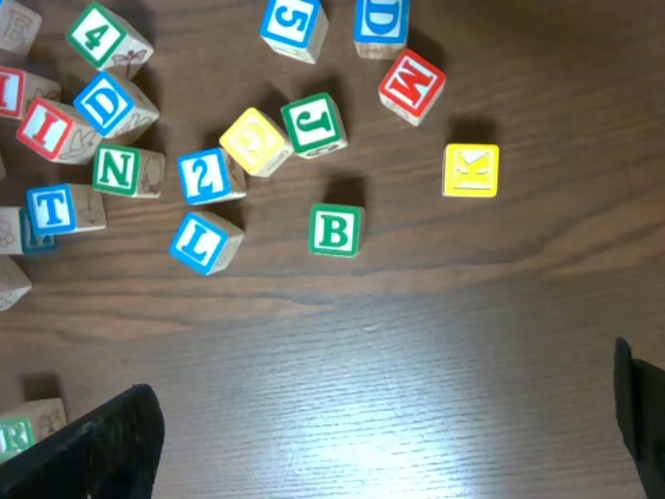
Which horizontal direction in the frame should the gripper slide to get away from the block at (412, 85)?
left
Seen from the wrist camera, is moving the block at (412, 85) toward the yellow cube at (255, 140) a move to the right or to the left?
left
i'm wondering: would 0.1 m forward take the fingertips past the yellow cube at (255, 140)?
no
